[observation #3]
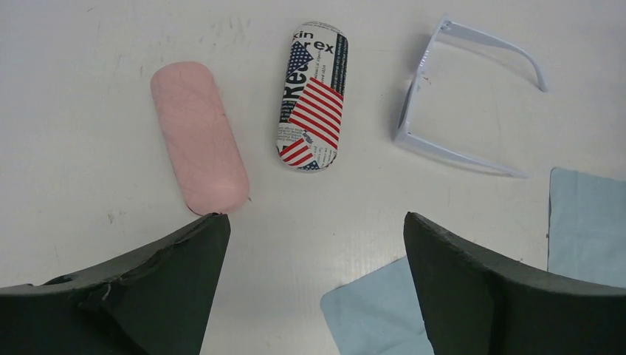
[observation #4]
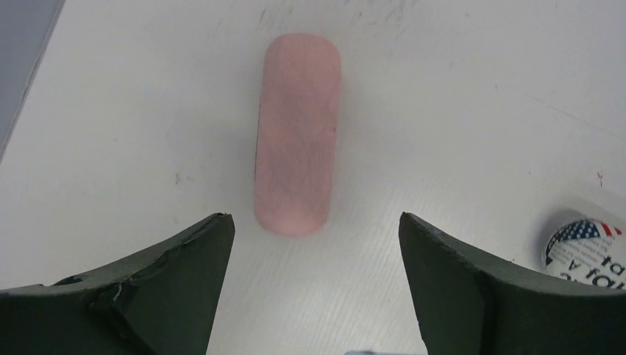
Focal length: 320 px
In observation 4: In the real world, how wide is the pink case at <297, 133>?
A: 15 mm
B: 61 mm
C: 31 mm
B
